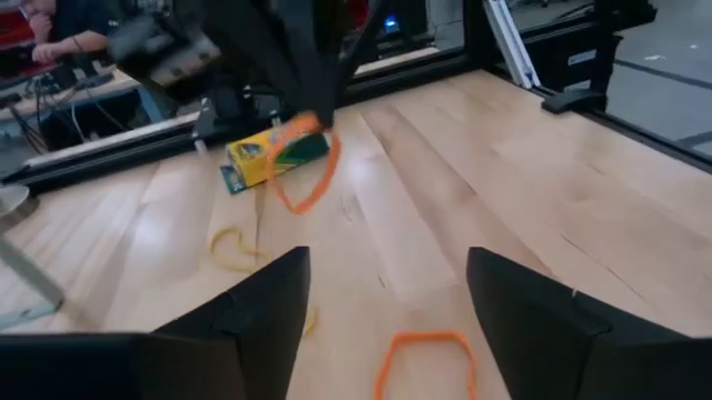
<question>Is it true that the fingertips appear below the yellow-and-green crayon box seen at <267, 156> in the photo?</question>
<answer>Yes.</answer>
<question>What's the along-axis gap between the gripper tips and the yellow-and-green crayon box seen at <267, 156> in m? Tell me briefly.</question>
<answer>Close to 0.270 meters.</answer>
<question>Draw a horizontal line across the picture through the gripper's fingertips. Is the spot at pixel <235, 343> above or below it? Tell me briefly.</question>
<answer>The spot at pixel <235, 343> appears below the gripper's fingertips in the picture.</answer>
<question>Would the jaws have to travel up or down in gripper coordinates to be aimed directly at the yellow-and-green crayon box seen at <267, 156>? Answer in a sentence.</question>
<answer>Go down.</answer>
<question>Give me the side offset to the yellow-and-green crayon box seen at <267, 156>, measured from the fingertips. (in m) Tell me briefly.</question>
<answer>0.106 meters to the left.</answer>
